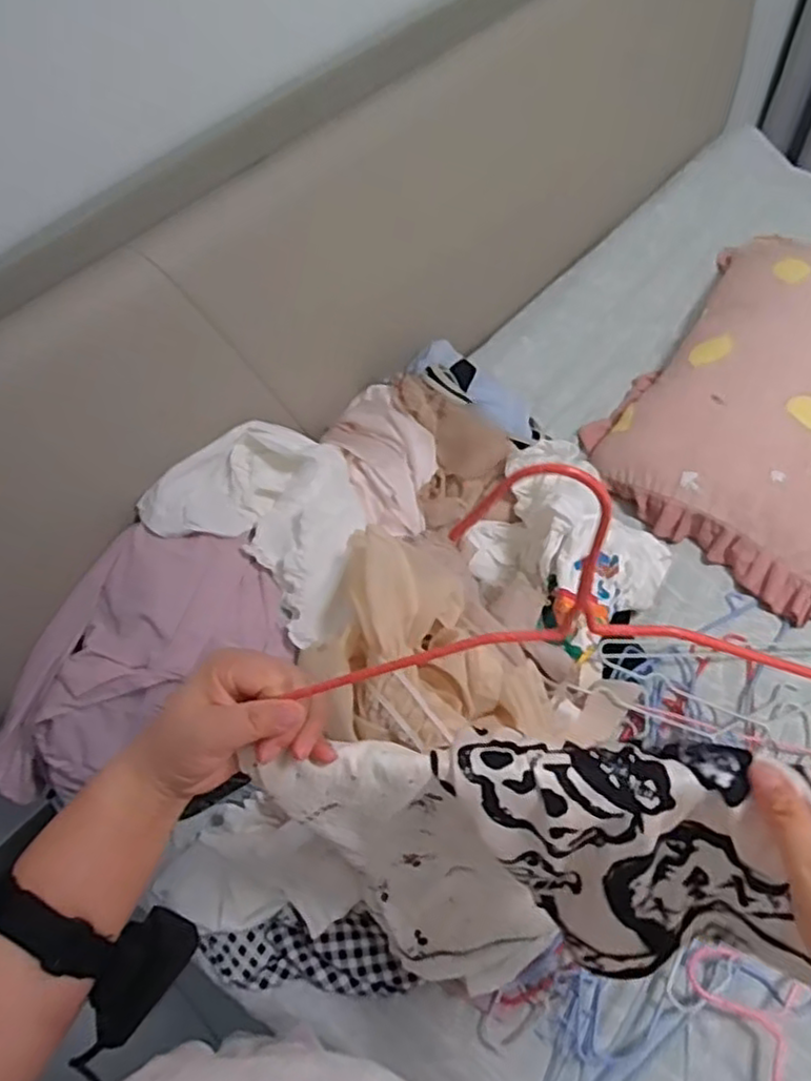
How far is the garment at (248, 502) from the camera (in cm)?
89.8
